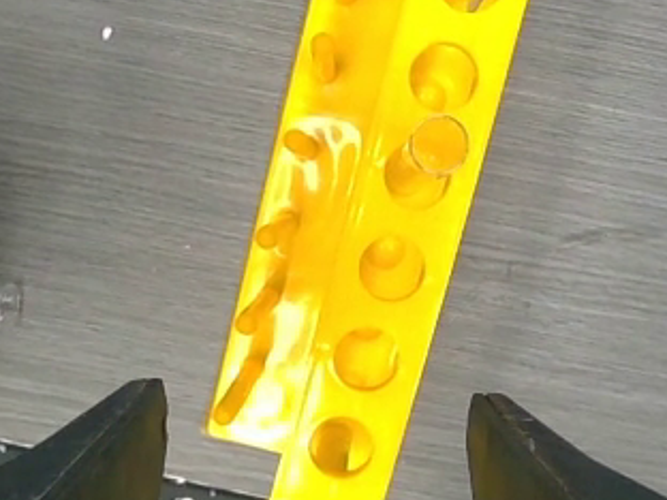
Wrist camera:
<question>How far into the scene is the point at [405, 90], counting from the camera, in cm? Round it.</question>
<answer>27 centimeters</answer>
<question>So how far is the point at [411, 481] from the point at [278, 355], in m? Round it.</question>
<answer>0.09 meters</answer>
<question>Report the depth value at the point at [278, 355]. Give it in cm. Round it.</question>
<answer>36 centimeters</answer>
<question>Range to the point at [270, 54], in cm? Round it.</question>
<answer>36 centimeters</answer>
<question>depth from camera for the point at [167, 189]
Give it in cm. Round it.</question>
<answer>37 centimeters</answer>
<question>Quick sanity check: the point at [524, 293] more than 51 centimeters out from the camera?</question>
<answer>no</answer>
